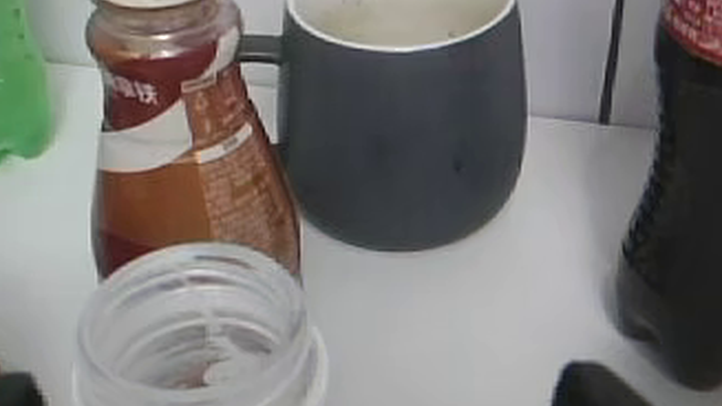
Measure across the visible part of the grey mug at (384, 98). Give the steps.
True size ≈ 8.3 cm
Edges: (277, 107), (525, 87)
Size in pixels = √((525 − 277)² + (107 − 87)²) = 249 px
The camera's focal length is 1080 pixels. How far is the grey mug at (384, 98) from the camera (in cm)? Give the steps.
Distance = focal length × true size ÷ size in pixels = 1080 × 8.3 ÷ 249 = 36.0 cm
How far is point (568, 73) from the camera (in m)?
0.432
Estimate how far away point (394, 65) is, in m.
0.328
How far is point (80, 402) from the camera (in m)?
0.162
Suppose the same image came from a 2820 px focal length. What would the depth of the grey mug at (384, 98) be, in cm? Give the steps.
Distance = focal length × true size ÷ size in pixels = 2820 × 8.3 ÷ 249 = 94.0 cm
